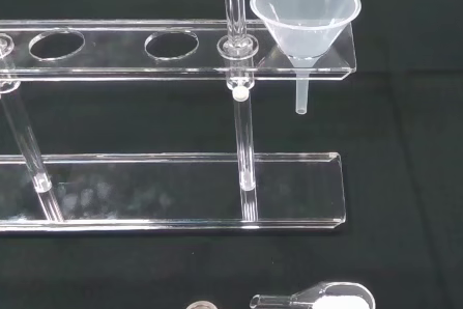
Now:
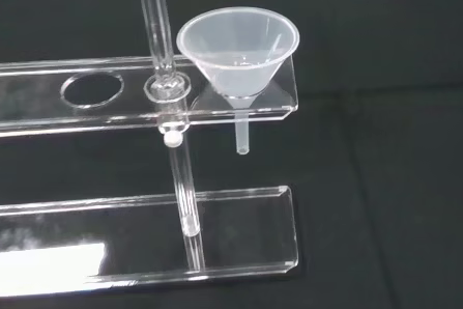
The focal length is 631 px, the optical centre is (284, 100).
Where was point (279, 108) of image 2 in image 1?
[338, 69]
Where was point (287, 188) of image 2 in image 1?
[337, 154]
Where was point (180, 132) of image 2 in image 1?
[247, 88]
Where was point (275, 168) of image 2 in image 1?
[325, 136]
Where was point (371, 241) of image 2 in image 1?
[414, 206]
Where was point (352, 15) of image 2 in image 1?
[404, 1]
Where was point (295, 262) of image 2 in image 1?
[343, 220]
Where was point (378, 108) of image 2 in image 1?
[426, 88]
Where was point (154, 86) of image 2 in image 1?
[226, 45]
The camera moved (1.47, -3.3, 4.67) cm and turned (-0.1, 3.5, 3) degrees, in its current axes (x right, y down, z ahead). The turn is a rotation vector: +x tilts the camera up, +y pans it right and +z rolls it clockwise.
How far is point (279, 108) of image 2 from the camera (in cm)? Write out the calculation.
In image 1: (338, 69)
Lens distortion: small
With the camera's turn undone = (338, 69) rotated by (0.1, -3.5, -3) degrees = (298, 66)
Parallax in y = 66 - 108 = -42 px
Pixels from centre = 66 - 100 = -34 px
Depth = (focal length * move down - pixels from centre * move ahead) / parallax = (631 * (-3.3) - (-34) * 4.67) / (-42) = (-2082.3 - (-158.78)) / (-42) = -1923.52 / (-42) = 45.8 cm
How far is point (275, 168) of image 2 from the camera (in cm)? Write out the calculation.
In image 1: (325, 136)
Lens distortion: small
With the camera's turn undone = (325, 136) rotated by (0.1, -3.5, -3) degrees = (288, 134)
Parallax in y = 134 - 168 = -34 px
Pixels from centre = 134 - 100 = 34 px
Depth = (focal length * move down - pixels from centre * move ahead) / parallax = (631 * (-3.3) - 34 * 4.67) / (-34) = (-2082.3 - 158.78) / (-34) = -2241.08 / (-34) = 65.9 cm
